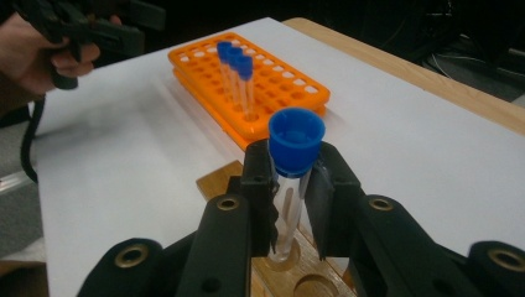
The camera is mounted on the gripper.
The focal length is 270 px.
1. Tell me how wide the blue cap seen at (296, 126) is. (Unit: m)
0.014
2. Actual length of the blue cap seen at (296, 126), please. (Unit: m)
0.020
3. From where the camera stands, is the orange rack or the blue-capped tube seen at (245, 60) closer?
blue-capped tube
